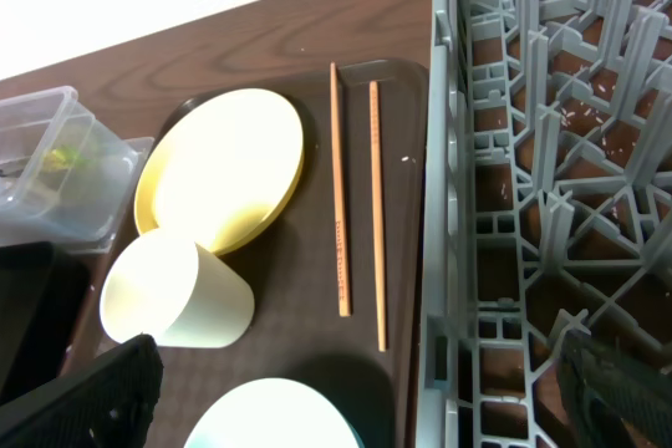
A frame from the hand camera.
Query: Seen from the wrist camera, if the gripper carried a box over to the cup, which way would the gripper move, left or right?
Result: left
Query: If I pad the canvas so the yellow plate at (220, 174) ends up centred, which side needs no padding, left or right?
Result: right
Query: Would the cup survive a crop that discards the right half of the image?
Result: yes
